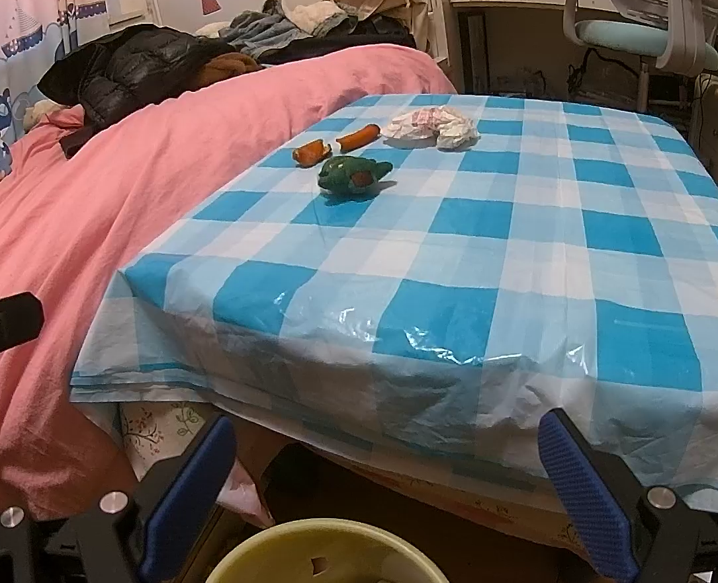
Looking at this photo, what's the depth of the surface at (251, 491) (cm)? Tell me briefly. 35.1 cm.
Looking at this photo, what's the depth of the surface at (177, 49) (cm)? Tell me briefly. Looks like 85.8 cm.
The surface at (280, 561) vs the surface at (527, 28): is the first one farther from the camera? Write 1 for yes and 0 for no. 0
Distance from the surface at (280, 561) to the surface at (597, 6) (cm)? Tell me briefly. That's roughly 146.6 cm.
